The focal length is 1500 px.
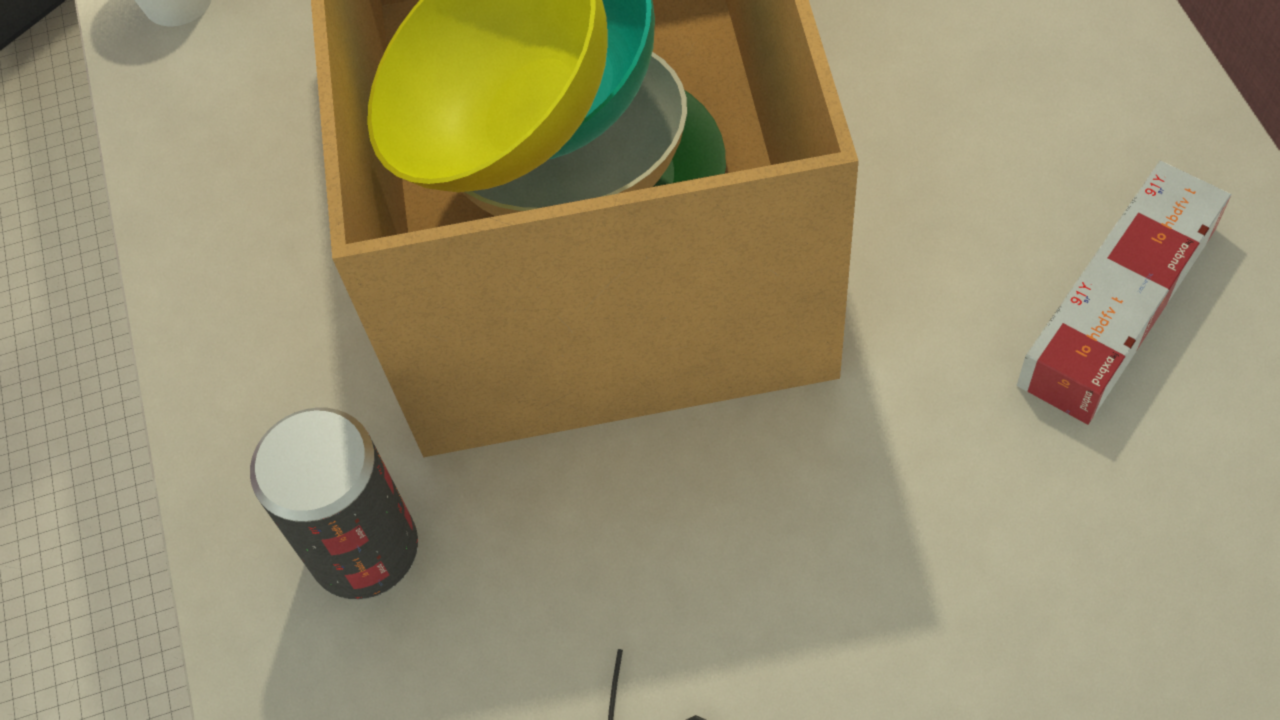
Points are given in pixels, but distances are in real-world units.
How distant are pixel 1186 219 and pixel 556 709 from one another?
18.83 inches

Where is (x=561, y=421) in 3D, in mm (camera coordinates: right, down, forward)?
(-48, 37, 905)

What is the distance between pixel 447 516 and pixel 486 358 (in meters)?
0.119

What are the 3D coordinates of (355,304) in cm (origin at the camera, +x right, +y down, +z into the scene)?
(-14.5, -2.8, 76.1)

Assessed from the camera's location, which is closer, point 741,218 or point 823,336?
point 741,218

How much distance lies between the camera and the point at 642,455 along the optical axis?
90.4 cm

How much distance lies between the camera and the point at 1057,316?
885mm

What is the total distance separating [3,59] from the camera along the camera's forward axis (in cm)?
219.6

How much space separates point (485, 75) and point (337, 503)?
0.907 feet

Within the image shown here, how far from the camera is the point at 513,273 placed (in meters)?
0.761

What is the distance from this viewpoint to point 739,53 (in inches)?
41.34

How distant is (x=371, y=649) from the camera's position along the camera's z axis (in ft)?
2.808

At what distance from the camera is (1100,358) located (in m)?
0.869

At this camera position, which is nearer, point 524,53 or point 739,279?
point 739,279

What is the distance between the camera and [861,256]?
0.963 meters

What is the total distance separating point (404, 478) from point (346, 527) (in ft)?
0.405

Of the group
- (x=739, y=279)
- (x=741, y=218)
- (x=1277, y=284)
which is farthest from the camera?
(x=1277, y=284)
